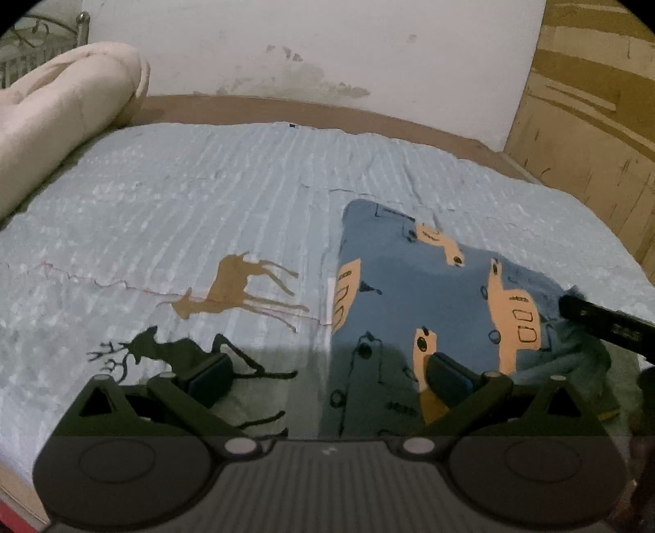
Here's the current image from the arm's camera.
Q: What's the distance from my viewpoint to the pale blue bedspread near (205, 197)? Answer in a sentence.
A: It's roughly 11.6 inches from the lens.
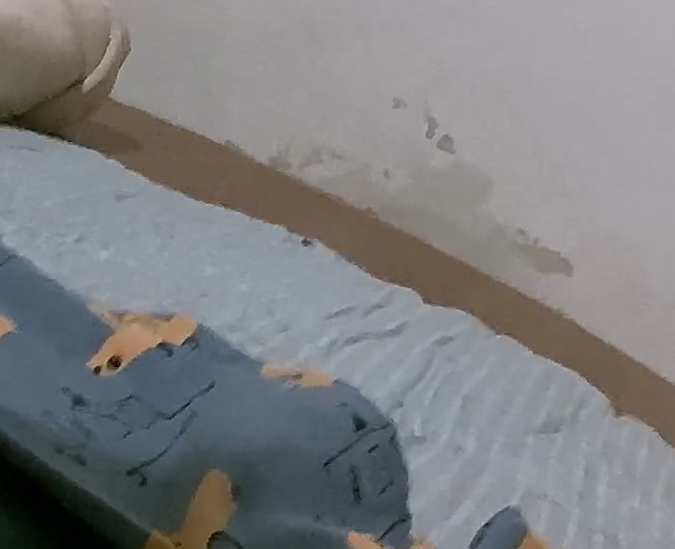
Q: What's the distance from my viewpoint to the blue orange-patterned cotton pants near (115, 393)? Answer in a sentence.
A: It's roughly 10.8 inches from the lens.
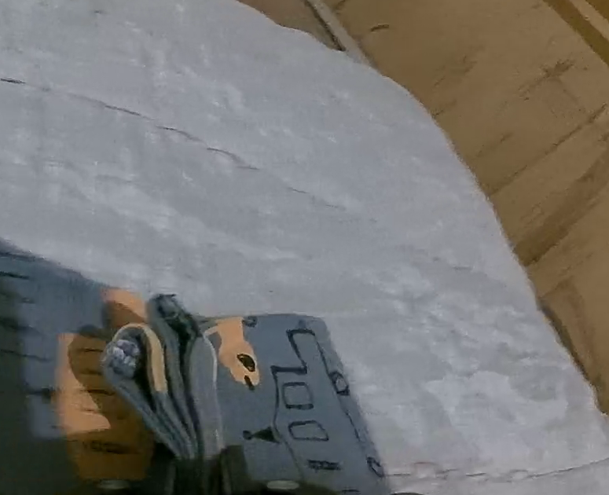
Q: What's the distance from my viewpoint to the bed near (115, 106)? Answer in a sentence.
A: It's roughly 12.1 inches from the lens.
